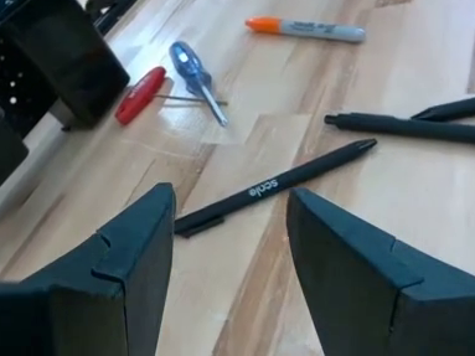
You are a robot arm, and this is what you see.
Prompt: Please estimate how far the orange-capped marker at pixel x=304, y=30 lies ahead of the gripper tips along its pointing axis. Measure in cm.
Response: 27.1 cm

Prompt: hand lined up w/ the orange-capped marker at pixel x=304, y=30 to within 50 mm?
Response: no

